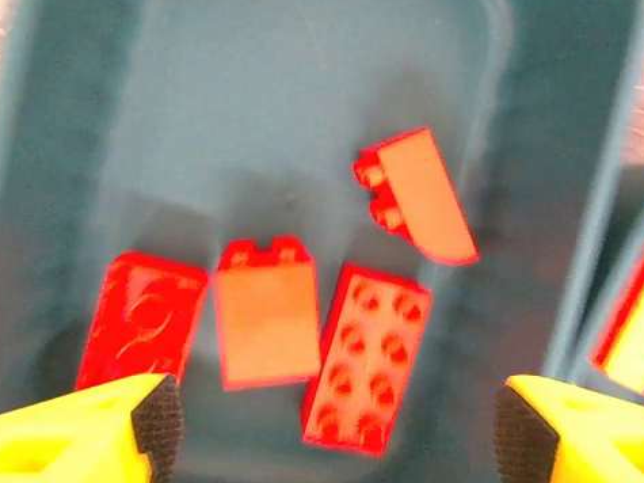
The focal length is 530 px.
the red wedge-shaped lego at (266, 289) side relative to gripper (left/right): Left
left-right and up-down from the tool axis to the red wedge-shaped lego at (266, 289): Left: 2.3 centimetres, down: 2.8 centimetres
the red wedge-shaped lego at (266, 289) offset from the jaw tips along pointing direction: 7.3 centimetres
